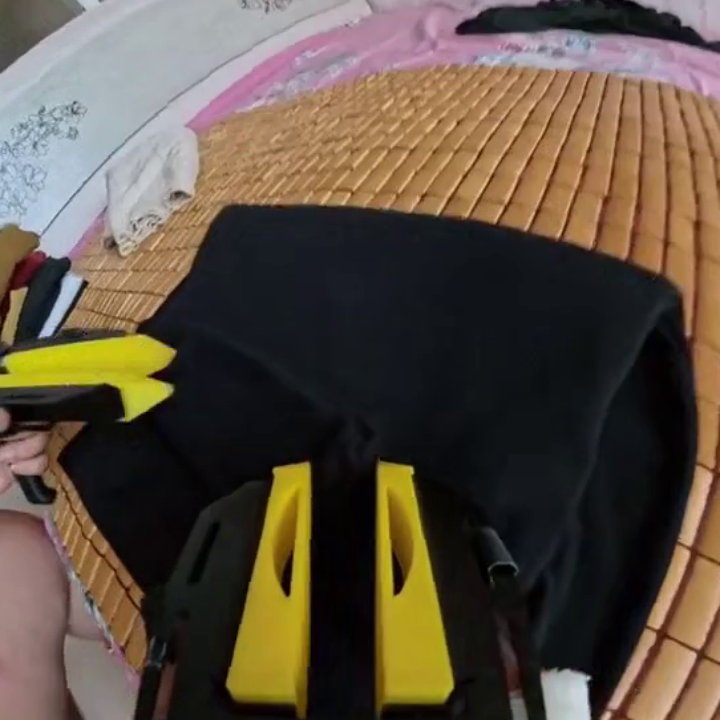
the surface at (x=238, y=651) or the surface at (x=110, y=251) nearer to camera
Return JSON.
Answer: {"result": "surface at (x=238, y=651)"}
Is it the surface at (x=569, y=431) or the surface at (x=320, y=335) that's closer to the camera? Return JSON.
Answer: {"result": "surface at (x=569, y=431)"}
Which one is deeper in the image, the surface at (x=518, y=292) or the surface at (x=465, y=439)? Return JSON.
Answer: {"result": "surface at (x=518, y=292)"}
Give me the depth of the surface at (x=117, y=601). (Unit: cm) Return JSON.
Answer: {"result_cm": 18.0}
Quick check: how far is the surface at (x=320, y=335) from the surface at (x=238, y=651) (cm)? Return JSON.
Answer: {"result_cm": 17.2}
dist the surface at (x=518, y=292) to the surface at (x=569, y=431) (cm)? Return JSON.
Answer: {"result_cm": 7.2}
